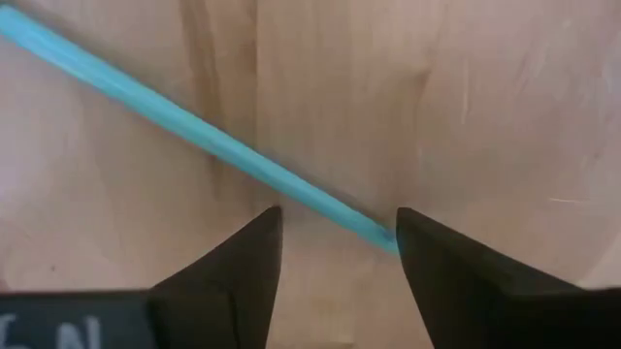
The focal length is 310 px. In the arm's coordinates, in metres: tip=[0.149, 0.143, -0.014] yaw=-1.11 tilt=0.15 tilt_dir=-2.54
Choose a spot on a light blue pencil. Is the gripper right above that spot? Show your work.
Light blue pencil: pixel (194, 131)
Going straight down, the gripper lands at: (340, 228)
Gap right in the image ≈ -0.039 m
Gap up in the image ≈ 0.042 m
Image right, in the arm's axes = (cos(yaw), sin(yaw)) = (cos(-1.11), sin(-1.11)) = (0.445, -0.896)
Image up, in the arm's axes = (-sin(yaw), cos(yaw)) = (0.896, 0.445)
Move = gap right * image right + gap up * image up = -0.039 * (0.445, -0.896) + 0.042 * (0.896, 0.445) = (0.020, 0.054) m
Goal = tip + move = (0.149, 0.143) + (0.020, 0.054) = (0.169, 0.197) m
Distance to move = sqrt(0.020^2 + 0.054^2) = 0.058 m
Lined up (within 0.02 m)? 0.058 >= 0.02, so no
